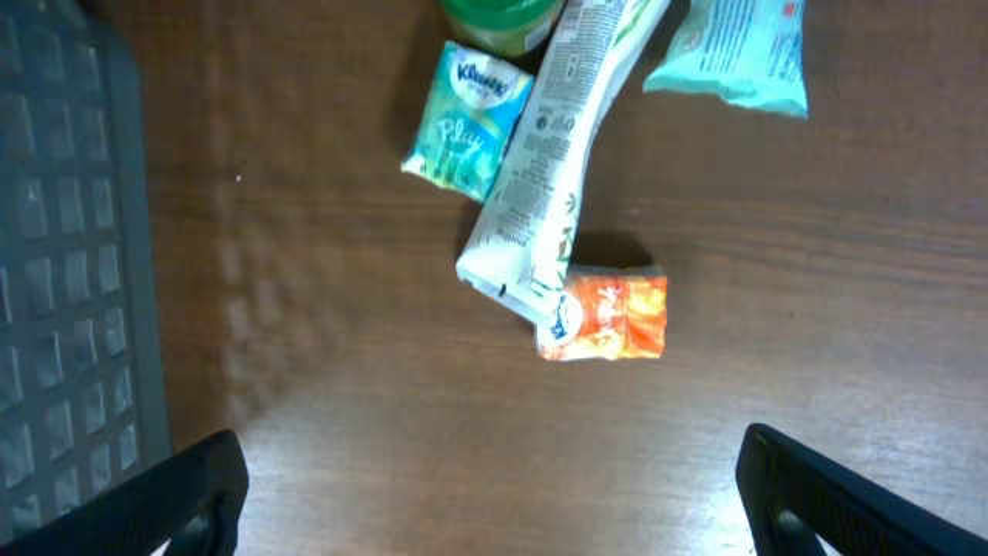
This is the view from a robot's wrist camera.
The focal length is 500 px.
Prompt: From where the fingers are now, what move reaches the blue-green Kleenex pack near (482, 87)? Give all three directions. Roughly is fine.
Response: left by 1 cm, up by 5 cm, forward by 21 cm

Prompt: How much do the fingers need to go left or right to get in line with the orange packet? Roughly is fine.
Response: right by 7 cm

Prompt: right shift needed to reach the white tube? True or false?
Response: true

Prompt: remaining end effector advance to the orange packet? Roughly is fine.
Response: approx. 18 cm

Prompt: From the tips of the fingers, how far forward along the approach axis is the white tube? Roughly is fine.
Response: approx. 18 cm

